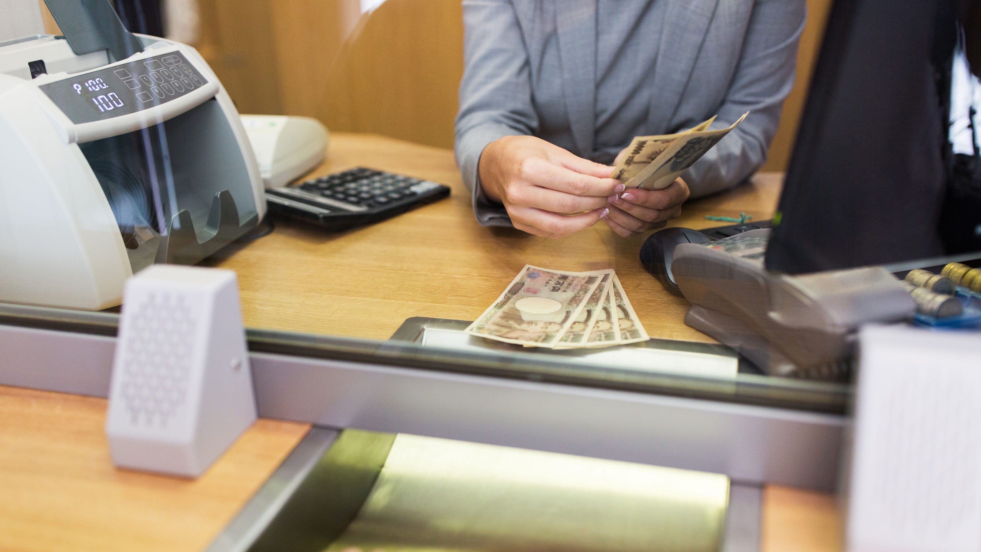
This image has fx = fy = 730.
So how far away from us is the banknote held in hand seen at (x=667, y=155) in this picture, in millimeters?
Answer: Close to 603 mm.
